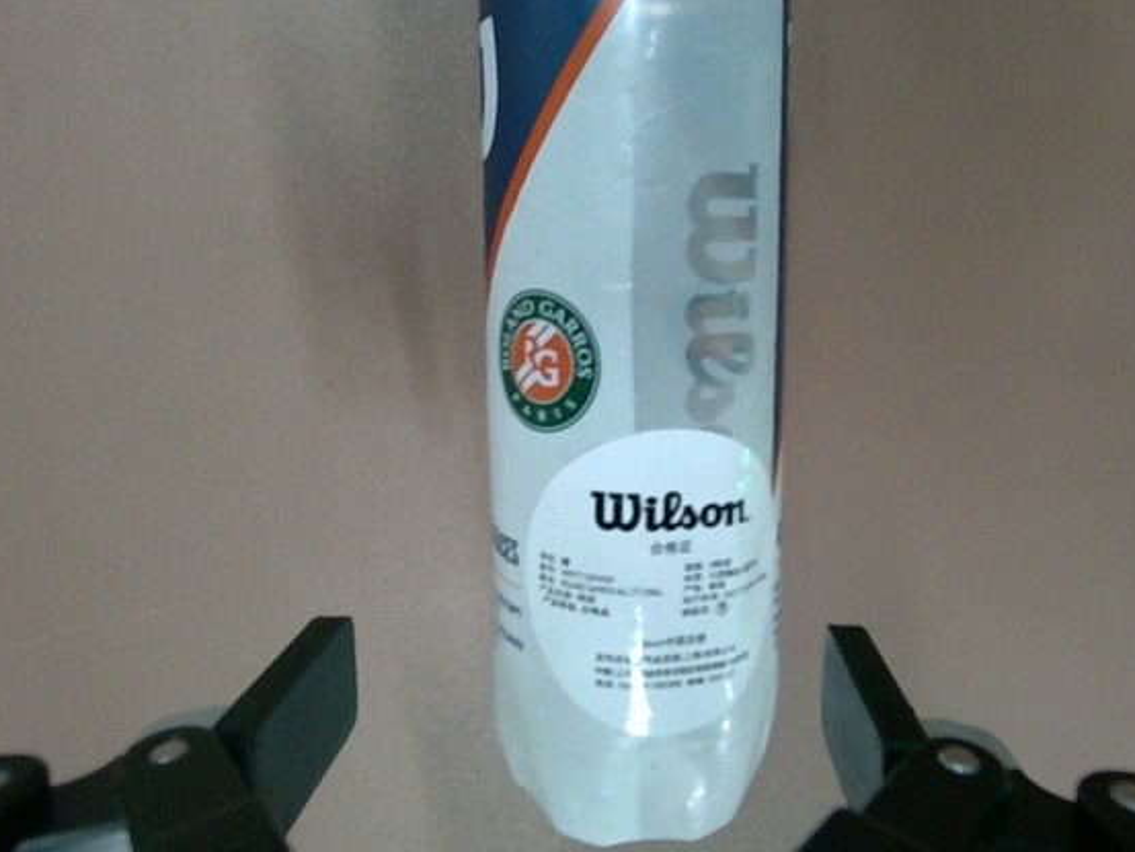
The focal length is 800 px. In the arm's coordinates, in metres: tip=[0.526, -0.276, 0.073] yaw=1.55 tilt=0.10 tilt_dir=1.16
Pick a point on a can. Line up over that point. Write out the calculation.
Can: at (631, 382)
Going straight down, the gripper lands at: (589, 645)
Offset right in the image ≈ 0.010 m
Offset up in the image ≈ 0.058 m
Image right, in the arm's axes = (cos(yaw), sin(yaw)) = (cos(1.55), sin(1.55)) = (0.021, 1.000)
Image up, in the arm's axes = (-sin(yaw), cos(yaw)) = (-1.000, 0.021)
Move = offset right · image right + offset up · image up = 0.010 · (0.021, 1.000) + 0.058 · (-1.000, 0.021) = (-0.058, 0.011) m
Goal = tip + move = (0.526, -0.276) + (-0.058, 0.011) = (0.468, -0.265) m
Length of the move = √((-0.058)² + 0.011²) = 0.059 m
Lined up before the move (within 0.02 m)? 0.059 ≥ 0.02, so no
